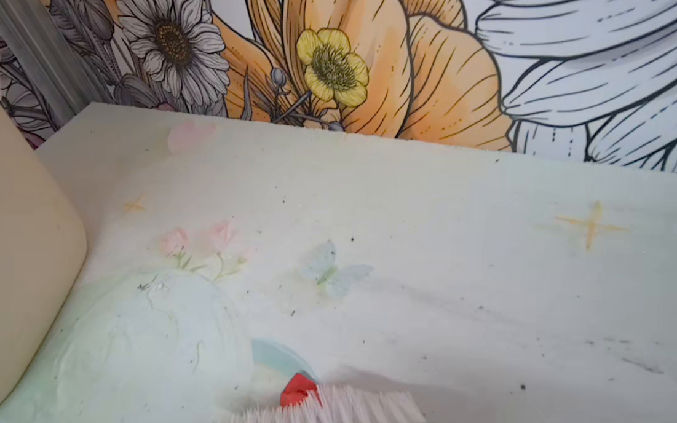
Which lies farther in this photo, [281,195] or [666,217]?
[281,195]

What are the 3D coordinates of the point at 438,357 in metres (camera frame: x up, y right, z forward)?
(-0.069, 0.049, 0.203)

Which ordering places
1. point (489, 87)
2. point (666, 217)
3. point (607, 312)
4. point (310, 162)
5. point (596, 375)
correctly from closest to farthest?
point (596, 375), point (607, 312), point (666, 217), point (489, 87), point (310, 162)

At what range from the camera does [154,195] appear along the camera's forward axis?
13.49 inches

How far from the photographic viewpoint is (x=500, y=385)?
18.9cm

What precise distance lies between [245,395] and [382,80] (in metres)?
0.23

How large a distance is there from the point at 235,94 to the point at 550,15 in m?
0.26

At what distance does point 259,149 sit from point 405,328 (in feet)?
0.68

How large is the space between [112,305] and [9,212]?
79mm

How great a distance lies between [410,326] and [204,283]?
0.14 m

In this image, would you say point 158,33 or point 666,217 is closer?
point 666,217

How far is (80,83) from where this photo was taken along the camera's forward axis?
501 millimetres

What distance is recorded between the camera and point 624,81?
0.27 meters

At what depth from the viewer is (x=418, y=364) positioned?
0.661 feet

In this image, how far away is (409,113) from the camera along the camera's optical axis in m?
0.34

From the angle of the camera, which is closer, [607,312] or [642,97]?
[607,312]

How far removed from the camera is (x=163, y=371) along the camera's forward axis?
22.1 cm

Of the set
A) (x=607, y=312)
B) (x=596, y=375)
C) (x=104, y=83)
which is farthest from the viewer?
(x=104, y=83)

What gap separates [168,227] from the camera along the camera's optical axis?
0.31 metres

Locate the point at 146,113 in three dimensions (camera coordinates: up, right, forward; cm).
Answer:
(9.5, -20.8, 44.8)

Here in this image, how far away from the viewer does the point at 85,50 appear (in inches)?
18.68

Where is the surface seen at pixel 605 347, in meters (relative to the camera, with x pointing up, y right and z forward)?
(-0.060, 0.122, 0.195)

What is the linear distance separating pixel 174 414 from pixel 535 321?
0.629ft
